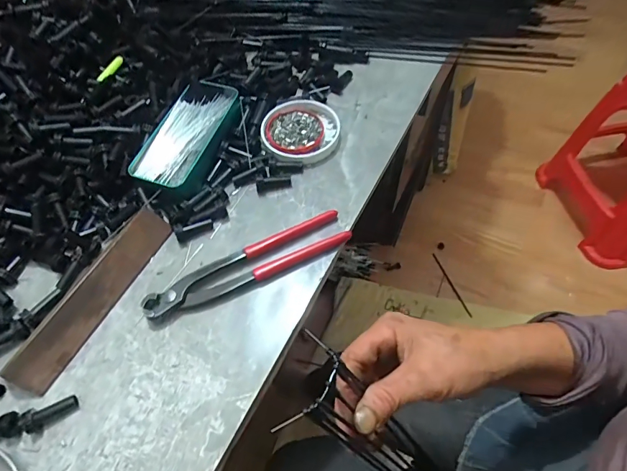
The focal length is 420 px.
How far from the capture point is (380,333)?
299 millimetres

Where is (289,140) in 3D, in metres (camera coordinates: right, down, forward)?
(-0.028, -0.109, 0.481)

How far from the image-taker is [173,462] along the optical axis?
1.039 feet

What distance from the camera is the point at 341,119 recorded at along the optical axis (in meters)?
0.502

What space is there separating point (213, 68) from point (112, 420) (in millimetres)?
414

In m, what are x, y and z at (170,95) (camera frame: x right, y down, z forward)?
(-0.173, -0.168, 0.503)

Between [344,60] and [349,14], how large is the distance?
9.0 centimetres

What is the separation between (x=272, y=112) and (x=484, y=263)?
104.5cm

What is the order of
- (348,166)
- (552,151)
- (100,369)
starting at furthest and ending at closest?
(552,151) → (348,166) → (100,369)

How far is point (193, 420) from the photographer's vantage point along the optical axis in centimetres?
33.1

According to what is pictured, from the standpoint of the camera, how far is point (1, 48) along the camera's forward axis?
510mm

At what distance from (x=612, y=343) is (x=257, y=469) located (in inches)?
39.67

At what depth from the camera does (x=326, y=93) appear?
0.528 m

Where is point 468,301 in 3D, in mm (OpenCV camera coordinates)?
(460, 195, 1241)

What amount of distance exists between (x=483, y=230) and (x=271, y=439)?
0.932 meters

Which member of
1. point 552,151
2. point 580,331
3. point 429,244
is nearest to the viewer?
point 580,331

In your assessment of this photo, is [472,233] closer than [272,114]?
No

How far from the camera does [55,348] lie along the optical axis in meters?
0.354

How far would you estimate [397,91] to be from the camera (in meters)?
0.537

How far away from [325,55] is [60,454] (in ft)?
1.684

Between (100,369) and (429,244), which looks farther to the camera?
(429,244)

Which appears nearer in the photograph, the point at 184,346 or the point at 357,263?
the point at 184,346

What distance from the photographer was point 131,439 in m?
0.326
